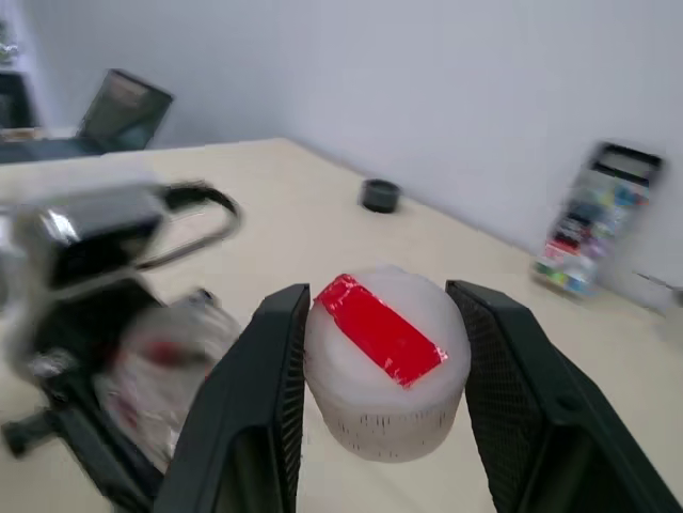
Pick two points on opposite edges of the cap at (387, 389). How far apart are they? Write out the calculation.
Real size: about 4.2 cm
Endpoints: (387, 267), (387, 462)
Size in the image = 462 - 267 = 195 px
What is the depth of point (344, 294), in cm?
9.2
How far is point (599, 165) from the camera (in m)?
0.56
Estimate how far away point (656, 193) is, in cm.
54.1
